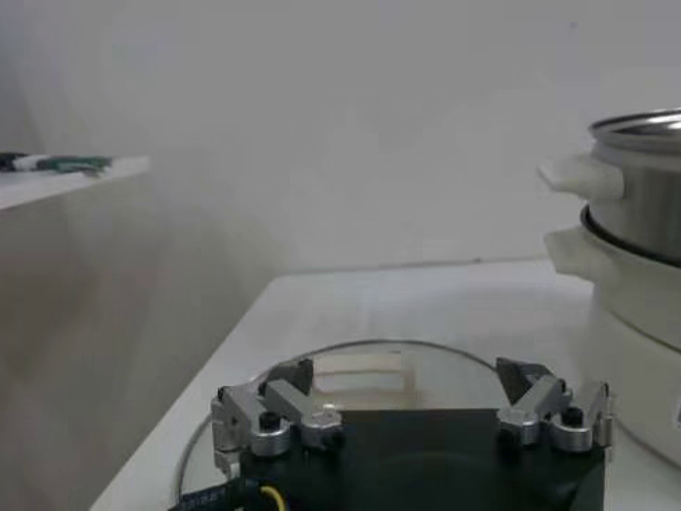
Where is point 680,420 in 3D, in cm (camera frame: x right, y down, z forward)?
(21.2, 10.3, 26.3)

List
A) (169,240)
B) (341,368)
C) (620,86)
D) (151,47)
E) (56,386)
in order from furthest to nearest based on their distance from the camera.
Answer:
(56,386)
(169,240)
(151,47)
(620,86)
(341,368)

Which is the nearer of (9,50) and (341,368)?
(341,368)

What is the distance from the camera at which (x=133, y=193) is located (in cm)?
74.8

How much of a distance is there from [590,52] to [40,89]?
786mm

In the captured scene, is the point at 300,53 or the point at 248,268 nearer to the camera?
the point at 300,53

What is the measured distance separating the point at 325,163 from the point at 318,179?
0.03 m

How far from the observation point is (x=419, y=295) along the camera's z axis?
612mm

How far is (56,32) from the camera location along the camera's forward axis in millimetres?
685

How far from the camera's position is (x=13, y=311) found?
86.2 cm

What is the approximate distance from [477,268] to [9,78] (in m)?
0.75

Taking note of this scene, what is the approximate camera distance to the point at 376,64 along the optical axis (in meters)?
0.62

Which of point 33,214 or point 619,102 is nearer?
point 619,102

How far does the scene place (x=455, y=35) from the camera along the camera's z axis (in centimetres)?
59.5

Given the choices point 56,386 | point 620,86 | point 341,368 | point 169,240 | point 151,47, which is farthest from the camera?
point 56,386

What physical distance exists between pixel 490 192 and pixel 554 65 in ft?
0.61

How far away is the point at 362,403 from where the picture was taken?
33.9cm

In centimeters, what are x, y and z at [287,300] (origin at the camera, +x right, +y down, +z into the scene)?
(-7.2, 6.3, 64.5)

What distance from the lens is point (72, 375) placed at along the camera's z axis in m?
0.89

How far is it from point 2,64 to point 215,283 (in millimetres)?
439

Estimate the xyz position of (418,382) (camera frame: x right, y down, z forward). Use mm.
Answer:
(73, 118, 420)

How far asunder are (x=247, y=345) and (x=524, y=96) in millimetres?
488

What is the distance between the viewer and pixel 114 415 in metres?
0.91
